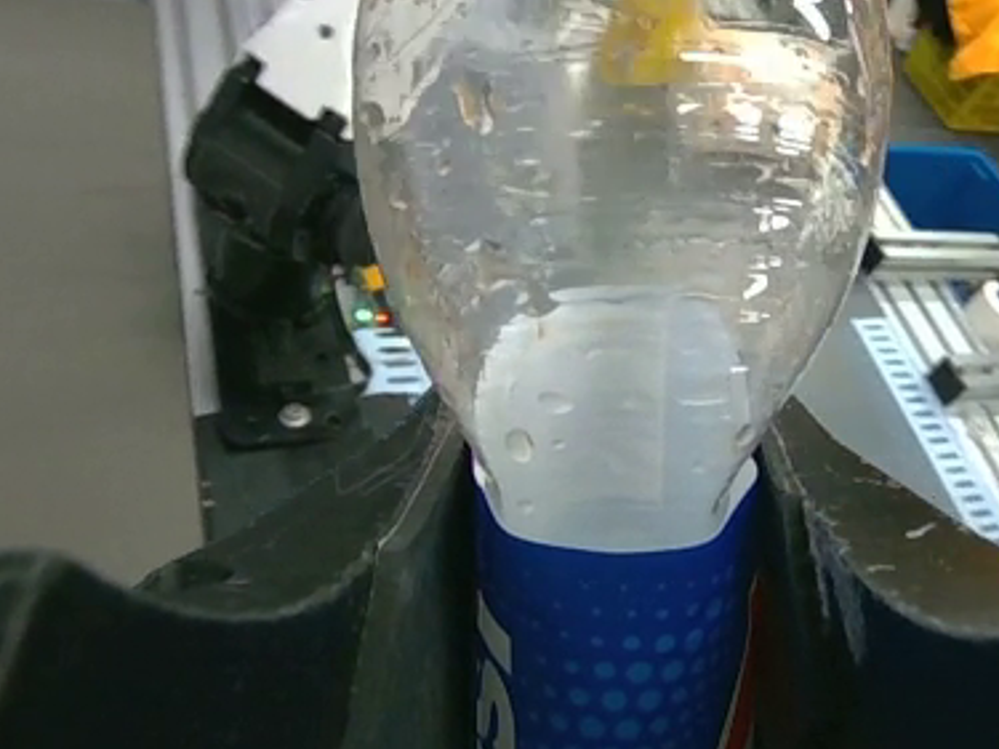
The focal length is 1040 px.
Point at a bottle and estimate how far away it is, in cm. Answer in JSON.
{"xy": [624, 67], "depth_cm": 8.4}
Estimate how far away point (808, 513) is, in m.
0.089
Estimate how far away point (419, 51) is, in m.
0.088
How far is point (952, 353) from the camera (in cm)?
81.0
